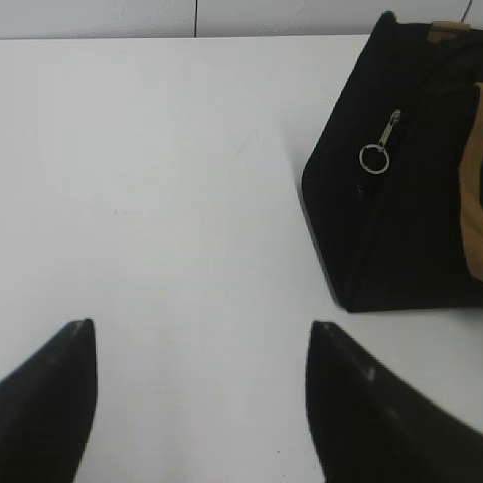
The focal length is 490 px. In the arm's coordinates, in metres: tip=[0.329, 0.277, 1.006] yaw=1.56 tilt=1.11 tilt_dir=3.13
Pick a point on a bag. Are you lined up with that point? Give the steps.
Bag: at (413, 220)
Where the gripper would land if lowered straight down: below the picture
Error right in the picture ≈ 0.149 m
Error up in the picture ≈ 0.175 m
Picture right, in the arm's axes = (cos(yaw), sin(yaw)) = (cos(1.56), sin(1.56)) = (0.011, 1.000)
Picture up, in the arm's axes = (-sin(yaw), cos(yaw)) = (-1.000, 0.011)
Move = error right × picture right + error up × picture up = 0.149 × (0.011, 1.000) + 0.175 × (-1.000, 0.011) = (-0.173, 0.151) m
Goal = tip + move = (0.329, 0.277) + (-0.173, 0.151) = (0.156, 0.428) m
Distance to move = √((-0.173)² + 0.151²) = 0.230 m
Lined up (within 0.02 m)? 0.230 ≥ 0.02, so no
